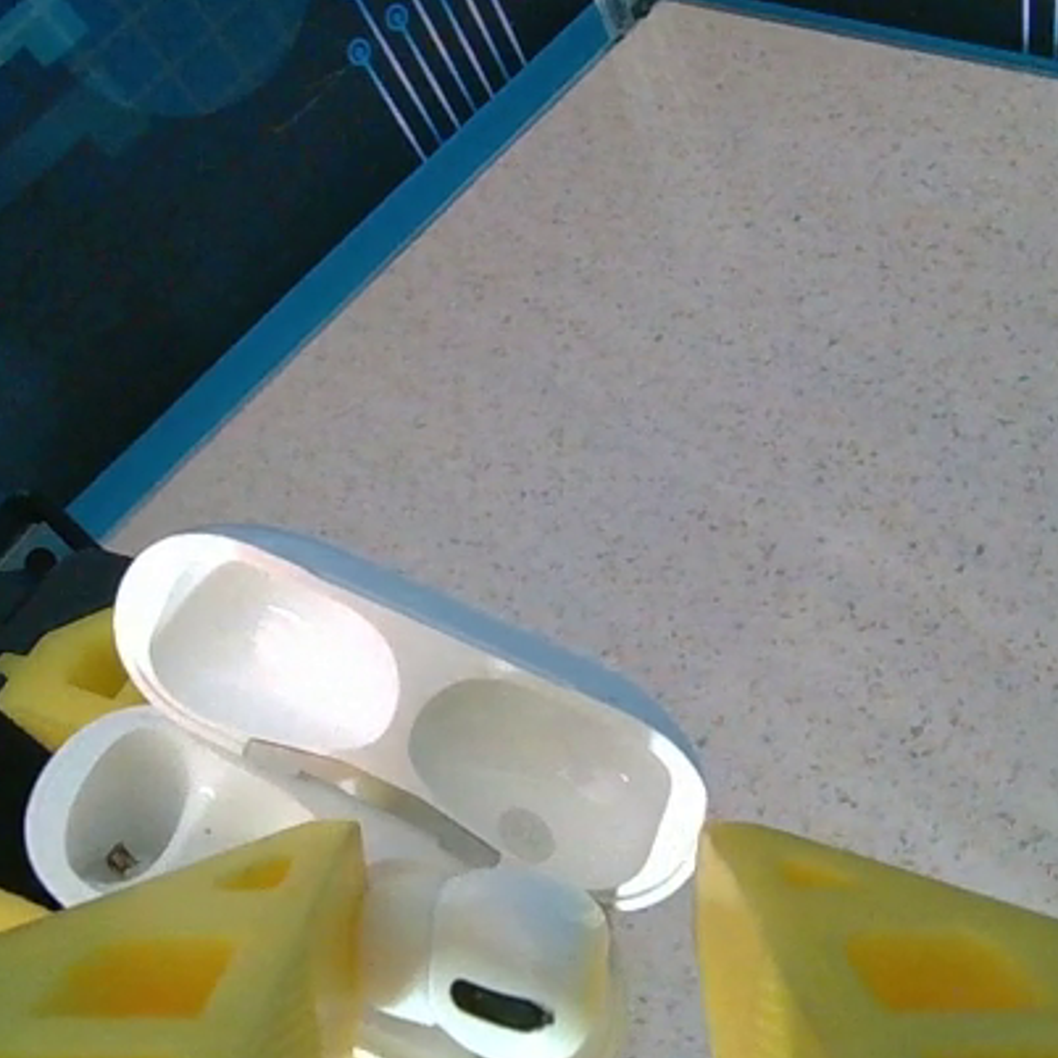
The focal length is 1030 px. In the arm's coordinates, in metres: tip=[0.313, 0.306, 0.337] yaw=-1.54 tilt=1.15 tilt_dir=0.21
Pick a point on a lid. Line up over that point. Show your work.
Lid: at (380, 693)
Going straight down, the gripper lands at: (529, 874)
Offset right in the picture: about -0.010 m
Offset up in the picture: about 0.014 m
Picture right, in the arm's axes = (cos(yaw), sin(yaw)) = (cos(-1.54), sin(-1.54)) = (0.031, -1.000)
Picture up, in the arm's axes = (-sin(yaw), cos(yaw)) = (1.000, 0.031)
Move = offset right * picture right + offset up * picture up = -0.010 * (0.031, -1.000) + 0.014 * (1.000, 0.031) = (0.014, 0.010) m
Target = tip + move = (0.313, 0.306) + (0.014, 0.010) = (0.327, 0.316) m
Length of the move = sqrt(0.014^2 + 0.010^2) = 0.017 m
Lined up before the move (within 0.02 m)? 0.017 < 0.02, so yes
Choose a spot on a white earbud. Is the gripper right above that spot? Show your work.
White earbud: at (506, 988)
Going straight down, the gripper lands at: (529, 874)
Offset right in the picture: about 0.000 m
Offset up in the picture: about -0.010 m
Picture right, in the arm's axes = (cos(yaw), sin(yaw)) = (cos(-1.54), sin(-1.54)) = (0.031, -1.000)
Picture up, in the arm's axes = (-sin(yaw), cos(yaw)) = (1.000, 0.031)
Move = offset right * picture right + offset up * picture up = 0.000 * (0.031, -1.000) + (-0.010) * (1.000, 0.031) = (-0.010, 0.000) m
Target = tip + move = (0.313, 0.306) + (-0.010, 0.000) = (0.303, 0.306) m
Length of the move = sqrt((-0.010)^2 + 0.000^2) = 0.010 m
Lined up (within 0.02 m)? 0.010 < 0.02, so yes
